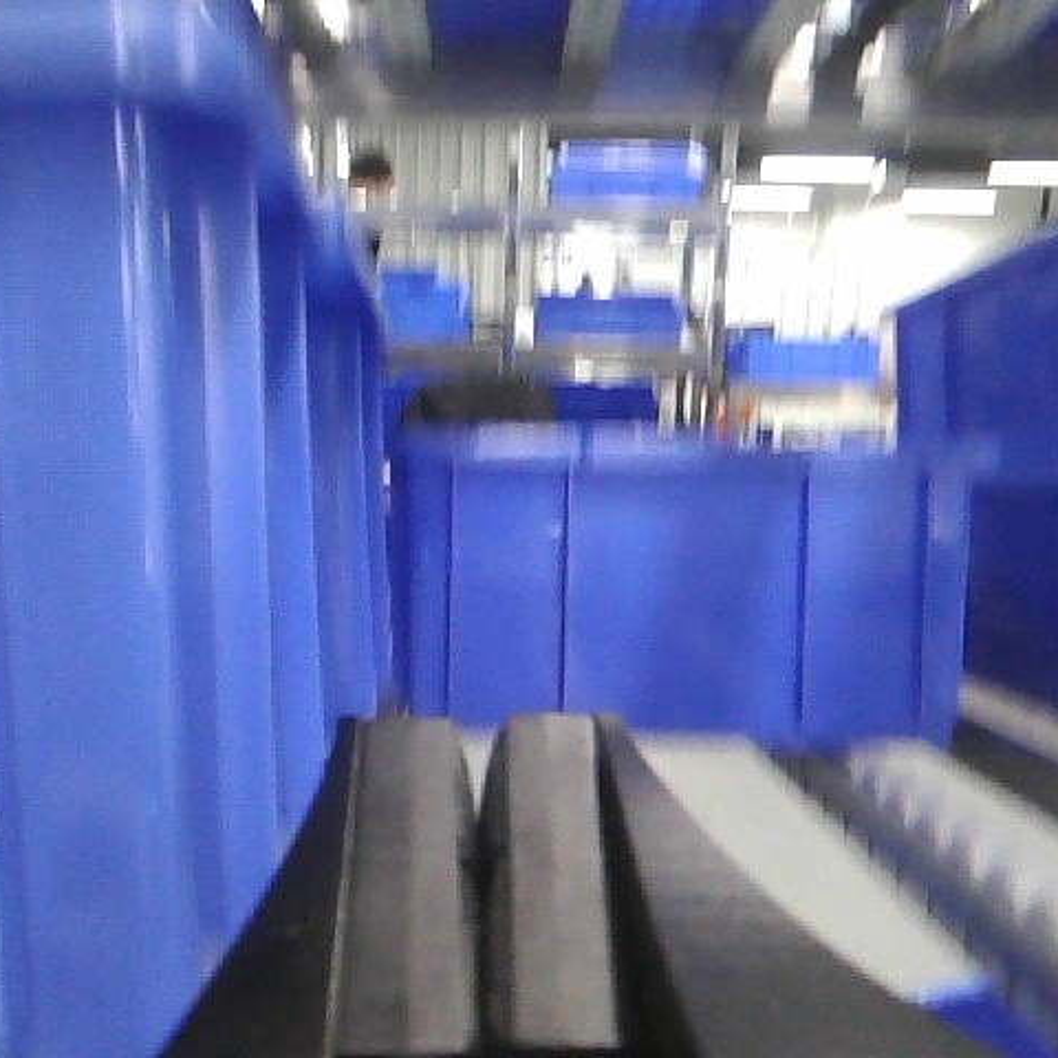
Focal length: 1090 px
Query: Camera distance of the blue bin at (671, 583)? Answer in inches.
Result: 23 in
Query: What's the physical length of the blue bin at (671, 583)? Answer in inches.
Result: 12 in
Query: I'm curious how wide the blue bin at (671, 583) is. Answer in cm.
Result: 16 cm
